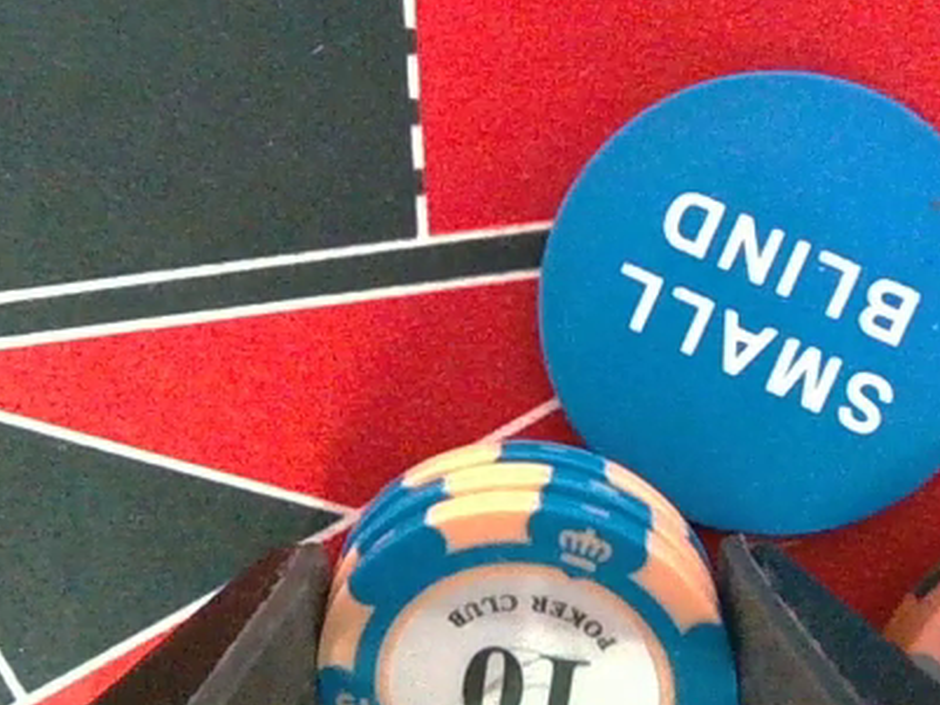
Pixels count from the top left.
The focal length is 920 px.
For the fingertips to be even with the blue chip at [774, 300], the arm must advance 0.012 m.
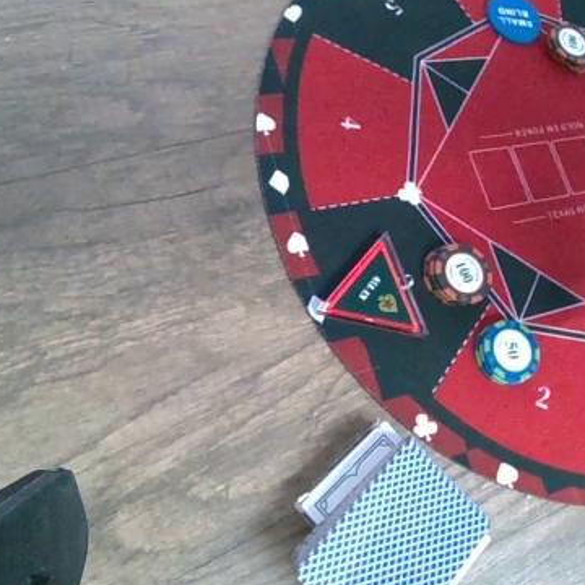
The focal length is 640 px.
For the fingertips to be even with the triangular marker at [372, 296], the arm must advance 0.275 m.
